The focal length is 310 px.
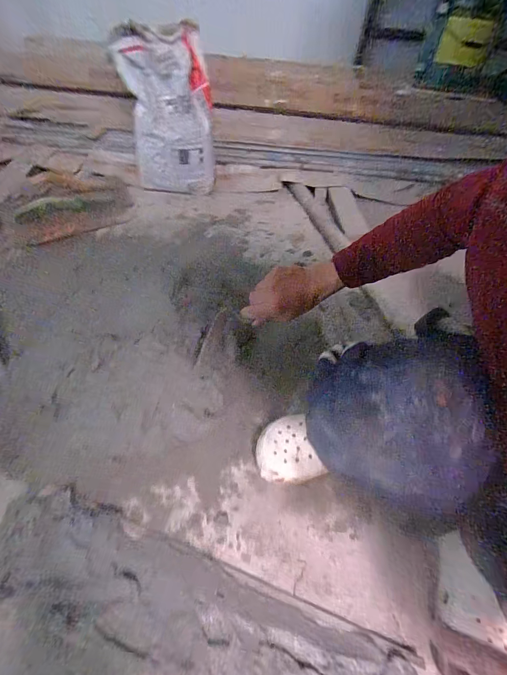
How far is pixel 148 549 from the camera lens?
1.499ft

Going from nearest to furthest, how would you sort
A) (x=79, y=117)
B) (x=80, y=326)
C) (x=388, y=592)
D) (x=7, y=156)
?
(x=388, y=592) < (x=80, y=326) < (x=7, y=156) < (x=79, y=117)

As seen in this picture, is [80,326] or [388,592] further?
[80,326]

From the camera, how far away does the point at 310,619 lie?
42.6cm

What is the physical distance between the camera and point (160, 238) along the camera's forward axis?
89.5 cm

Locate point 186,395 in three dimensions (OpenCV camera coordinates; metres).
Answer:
(-0.123, 0.106, 0.571)

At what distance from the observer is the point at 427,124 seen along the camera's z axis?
4.341ft

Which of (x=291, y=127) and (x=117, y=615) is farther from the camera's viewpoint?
(x=291, y=127)

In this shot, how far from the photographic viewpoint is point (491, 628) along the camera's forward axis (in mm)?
412

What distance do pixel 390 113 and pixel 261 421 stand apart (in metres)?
1.468

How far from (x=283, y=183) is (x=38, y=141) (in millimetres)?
837

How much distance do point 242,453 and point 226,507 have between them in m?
0.089

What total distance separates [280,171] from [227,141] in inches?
9.03

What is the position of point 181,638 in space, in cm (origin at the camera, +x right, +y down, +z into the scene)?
(-9.2, 38.4, 39.5)

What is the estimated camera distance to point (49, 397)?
1.861 feet

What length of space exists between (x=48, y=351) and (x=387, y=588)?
711 mm

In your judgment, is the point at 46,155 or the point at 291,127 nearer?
the point at 46,155

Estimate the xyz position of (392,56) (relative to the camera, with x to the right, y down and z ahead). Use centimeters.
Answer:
(52.5, -106.0, 116.8)

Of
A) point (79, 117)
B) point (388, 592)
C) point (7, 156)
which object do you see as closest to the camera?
point (388, 592)

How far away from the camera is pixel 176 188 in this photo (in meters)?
1.045

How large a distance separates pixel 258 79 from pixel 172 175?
523mm

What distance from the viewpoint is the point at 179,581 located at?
43.5cm

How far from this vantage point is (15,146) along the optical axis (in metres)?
1.017
